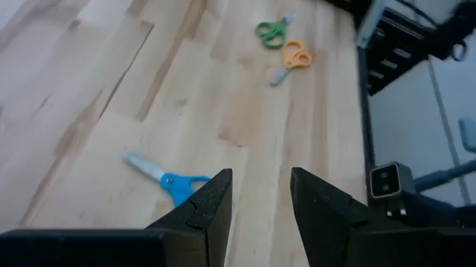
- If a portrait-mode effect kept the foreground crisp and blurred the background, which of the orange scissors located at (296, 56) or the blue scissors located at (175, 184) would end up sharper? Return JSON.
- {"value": "the blue scissors"}
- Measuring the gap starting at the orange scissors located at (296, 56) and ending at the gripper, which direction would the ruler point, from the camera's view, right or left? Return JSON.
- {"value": "left"}
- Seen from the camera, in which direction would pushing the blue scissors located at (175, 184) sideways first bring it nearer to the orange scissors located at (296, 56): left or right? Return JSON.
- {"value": "right"}
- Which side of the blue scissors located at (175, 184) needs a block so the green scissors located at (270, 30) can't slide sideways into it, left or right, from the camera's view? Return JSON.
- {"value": "right"}
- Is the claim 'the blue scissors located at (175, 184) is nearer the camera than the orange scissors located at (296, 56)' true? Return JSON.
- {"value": "yes"}
